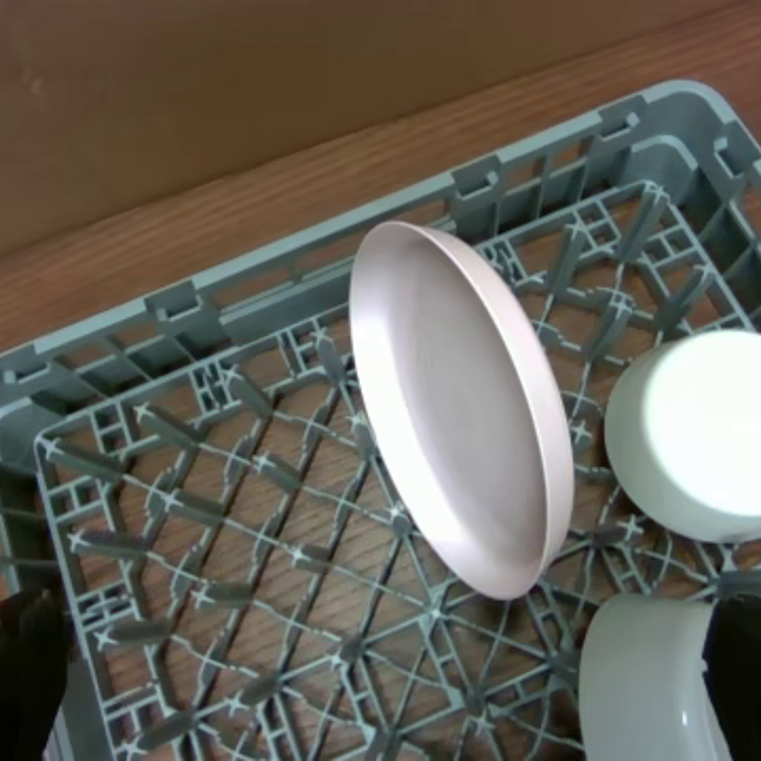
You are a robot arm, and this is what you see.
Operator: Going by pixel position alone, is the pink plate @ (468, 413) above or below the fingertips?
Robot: above
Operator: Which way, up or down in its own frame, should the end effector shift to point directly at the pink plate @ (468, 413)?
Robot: down
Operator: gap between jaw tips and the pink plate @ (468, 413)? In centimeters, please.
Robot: 28.2 centimeters
